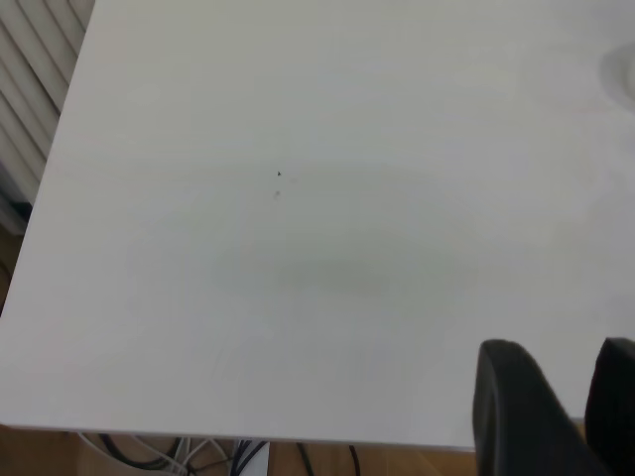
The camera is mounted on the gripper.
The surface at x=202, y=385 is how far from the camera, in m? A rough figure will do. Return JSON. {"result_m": 0.47}
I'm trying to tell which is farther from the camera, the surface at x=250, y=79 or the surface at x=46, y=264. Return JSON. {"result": "surface at x=250, y=79"}
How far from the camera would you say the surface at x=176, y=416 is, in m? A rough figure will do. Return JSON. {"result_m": 0.46}
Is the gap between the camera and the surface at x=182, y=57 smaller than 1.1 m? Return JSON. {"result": true}
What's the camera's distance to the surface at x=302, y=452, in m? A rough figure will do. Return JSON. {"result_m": 1.09}
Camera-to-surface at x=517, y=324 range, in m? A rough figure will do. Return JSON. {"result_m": 0.49}
